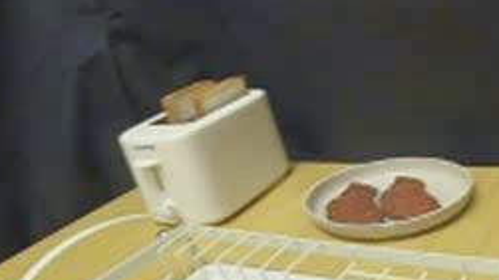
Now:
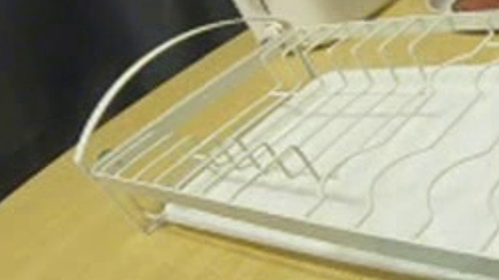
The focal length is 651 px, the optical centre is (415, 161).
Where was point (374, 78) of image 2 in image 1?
[250, 277]
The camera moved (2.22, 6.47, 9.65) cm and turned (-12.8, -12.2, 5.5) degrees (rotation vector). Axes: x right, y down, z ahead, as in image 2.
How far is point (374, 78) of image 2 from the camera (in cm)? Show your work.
Match in image 1: (250, 277)
Lens distortion: too large to triangulate
Estimated depth ≈ 57.4 cm
